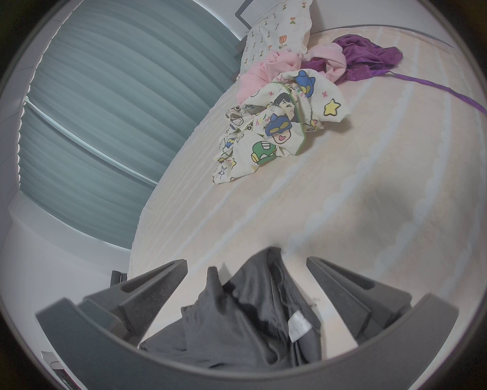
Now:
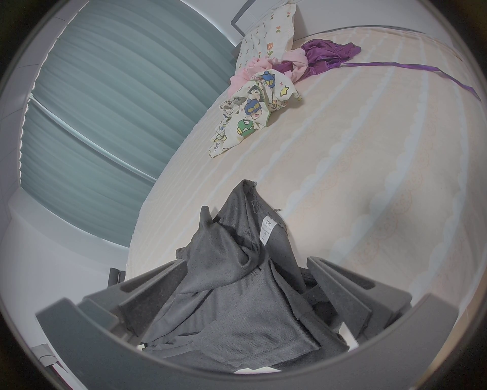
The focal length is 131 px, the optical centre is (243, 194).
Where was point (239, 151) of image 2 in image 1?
[255, 187]
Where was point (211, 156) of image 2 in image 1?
[214, 181]
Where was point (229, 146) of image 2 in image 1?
[239, 174]
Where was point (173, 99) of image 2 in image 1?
[172, 97]
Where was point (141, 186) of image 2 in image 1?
[140, 189]
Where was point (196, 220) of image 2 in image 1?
[201, 273]
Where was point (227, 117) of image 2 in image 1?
[235, 129]
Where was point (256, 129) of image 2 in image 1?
[278, 155]
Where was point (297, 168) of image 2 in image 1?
[350, 254]
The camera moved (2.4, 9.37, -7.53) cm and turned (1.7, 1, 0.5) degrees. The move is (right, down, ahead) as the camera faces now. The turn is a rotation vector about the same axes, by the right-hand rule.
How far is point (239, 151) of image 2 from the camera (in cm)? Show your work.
Same point in image 1: (255, 187)
Lens distortion: small
Without the rotation = (255, 187) rotated by (-1.7, -1, -0.5) degrees = (253, 191)
Parallax in y = 191 − 151 = 40 px
Pixels from centre = 191 − 194 = -3 px
Depth = (focal length × move down − pixels from centre × move ahead) ÷ parallax = (131 × 9.37 − (-3) × (-7.53)) ÷ 40 = (1227.47 − 22.59) ÷ 40 = 1204.88 ÷ 40 = 30.1 cm
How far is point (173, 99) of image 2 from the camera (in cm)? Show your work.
Same point in image 1: (172, 97)
Lens distortion: too large to triangulate
Estimated depth ≈ 108.4 cm
